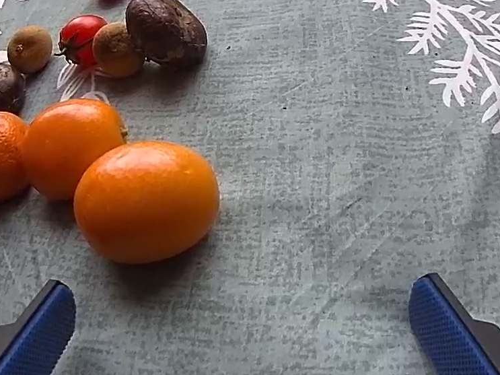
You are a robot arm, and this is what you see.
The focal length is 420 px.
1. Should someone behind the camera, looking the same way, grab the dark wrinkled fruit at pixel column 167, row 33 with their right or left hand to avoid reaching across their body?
Left
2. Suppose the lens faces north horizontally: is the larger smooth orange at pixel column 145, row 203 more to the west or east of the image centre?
West
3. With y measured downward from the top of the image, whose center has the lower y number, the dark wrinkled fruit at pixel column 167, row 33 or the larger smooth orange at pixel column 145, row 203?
The dark wrinkled fruit
